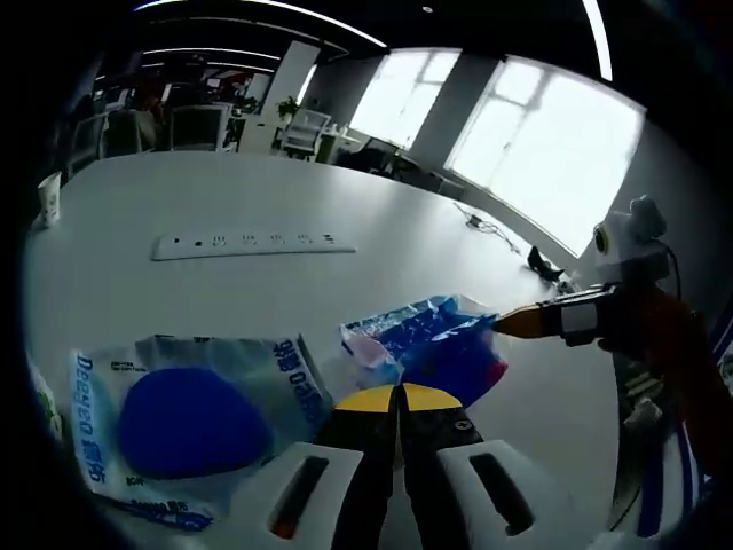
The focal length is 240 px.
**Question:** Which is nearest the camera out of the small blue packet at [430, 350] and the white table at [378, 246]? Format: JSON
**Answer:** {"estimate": "small blue packet"}

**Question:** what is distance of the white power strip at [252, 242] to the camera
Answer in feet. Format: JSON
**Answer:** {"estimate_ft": 0.9}

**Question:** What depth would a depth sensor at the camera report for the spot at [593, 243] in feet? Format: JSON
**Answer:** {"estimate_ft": 4.7}

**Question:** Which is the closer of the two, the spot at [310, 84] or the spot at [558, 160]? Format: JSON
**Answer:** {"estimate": "spot at [558, 160]"}

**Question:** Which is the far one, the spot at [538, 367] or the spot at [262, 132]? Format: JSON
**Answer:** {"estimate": "spot at [262, 132]"}

